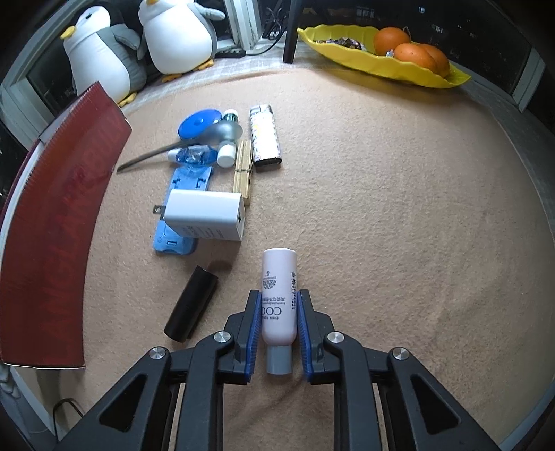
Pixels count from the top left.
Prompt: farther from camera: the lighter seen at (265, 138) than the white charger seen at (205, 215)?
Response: Yes

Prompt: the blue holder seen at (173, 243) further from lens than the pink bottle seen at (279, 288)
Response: Yes

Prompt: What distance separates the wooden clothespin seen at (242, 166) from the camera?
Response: The wooden clothespin seen at (242, 166) sits 159 mm from the camera.

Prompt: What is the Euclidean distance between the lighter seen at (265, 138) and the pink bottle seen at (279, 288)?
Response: From the lighter seen at (265, 138) to the pink bottle seen at (279, 288) it is 129 mm.

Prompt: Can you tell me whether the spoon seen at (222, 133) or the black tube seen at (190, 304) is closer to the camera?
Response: For the spoon seen at (222, 133) versus the black tube seen at (190, 304), closer to the camera is the black tube.

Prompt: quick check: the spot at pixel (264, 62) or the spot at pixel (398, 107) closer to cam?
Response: Of the two, the spot at pixel (264, 62) and the spot at pixel (398, 107), the one nearest the camera is the spot at pixel (398, 107).

